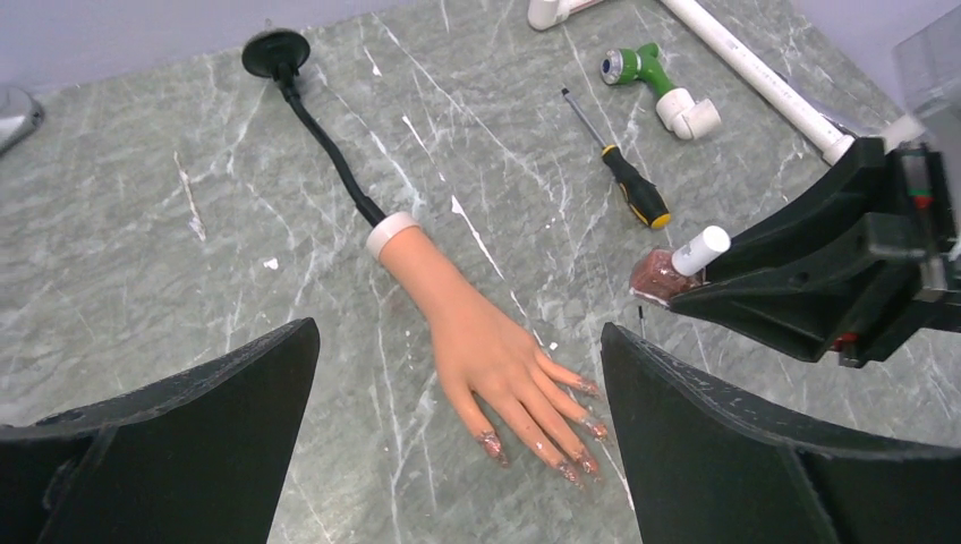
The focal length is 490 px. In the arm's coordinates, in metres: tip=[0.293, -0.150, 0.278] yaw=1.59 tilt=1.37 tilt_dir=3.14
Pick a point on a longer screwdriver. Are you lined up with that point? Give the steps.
Longer screwdriver: at (645, 203)
Going straight down, the gripper lands at: (426, 453)
Offset right in the image ≈ 0.198 m
Offset up in the image ≈ 0.234 m
Image right, in the arm's axes = (cos(yaw), sin(yaw)) = (cos(1.59), sin(1.59)) = (-0.019, 1.000)
Image up, in the arm's axes = (-sin(yaw), cos(yaw)) = (-1.000, -0.019)
Move = offset right × image right + offset up × image up = 0.198 × (-0.019, 1.000) + 0.234 × (-1.000, -0.019) = (-0.238, 0.194) m
Target = tip + move = (0.293, -0.150) + (-0.238, 0.194) = (0.055, 0.044) m
Length of the move = √((-0.238)² + 0.194²) = 0.307 m
Lined up (within 0.02 m)? 0.307 ≥ 0.02, so no
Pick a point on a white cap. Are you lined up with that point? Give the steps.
White cap: at (691, 257)
Going straight down, the gripper lands at: (426, 453)
Offset right in the image ≈ 0.132 m
Offset up in the image ≈ 0.079 m
Image right, in the arm's axes = (cos(yaw), sin(yaw)) = (cos(1.59), sin(1.59)) = (-0.019, 1.000)
Image up, in the arm's axes = (-sin(yaw), cos(yaw)) = (-1.000, -0.019)
Move = offset right × image right + offset up × image up = 0.132 × (-0.019, 1.000) + 0.079 × (-1.000, -0.019) = (-0.082, 0.130) m
Target = tip + move = (0.293, -0.150) + (-0.082, 0.130) = (0.211, -0.020) m
Length of the move = √((-0.082)² + 0.130²) = 0.154 m
Lined up (within 0.02 m)? 0.154 ≥ 0.02, so no
